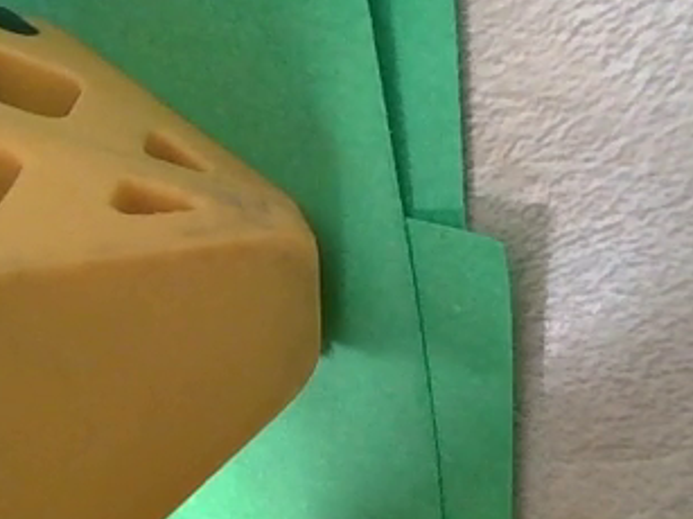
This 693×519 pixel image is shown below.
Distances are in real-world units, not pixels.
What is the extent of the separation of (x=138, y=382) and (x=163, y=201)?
0.046ft

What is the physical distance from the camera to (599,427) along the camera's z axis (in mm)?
64

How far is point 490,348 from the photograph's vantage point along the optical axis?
0.066 m

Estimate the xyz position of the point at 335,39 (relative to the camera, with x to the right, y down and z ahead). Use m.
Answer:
(-0.001, -0.016, 0.067)

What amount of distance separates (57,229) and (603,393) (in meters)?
0.039

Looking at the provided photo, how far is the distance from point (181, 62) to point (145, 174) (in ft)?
0.058

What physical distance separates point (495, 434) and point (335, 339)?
1.6 cm

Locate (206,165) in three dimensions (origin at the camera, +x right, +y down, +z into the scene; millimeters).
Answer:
(-12, -8, 74)

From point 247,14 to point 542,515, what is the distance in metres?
0.046

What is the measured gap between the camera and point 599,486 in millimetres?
65

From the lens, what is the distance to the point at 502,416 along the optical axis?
0.067 m

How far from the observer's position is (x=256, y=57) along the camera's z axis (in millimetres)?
73

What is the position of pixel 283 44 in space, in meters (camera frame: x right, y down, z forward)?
(-0.005, -0.017, 0.071)

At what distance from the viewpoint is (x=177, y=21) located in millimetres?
78

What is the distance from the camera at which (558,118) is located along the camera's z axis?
60mm

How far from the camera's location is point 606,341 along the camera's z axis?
6.2 cm

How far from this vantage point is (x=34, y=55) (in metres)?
0.079
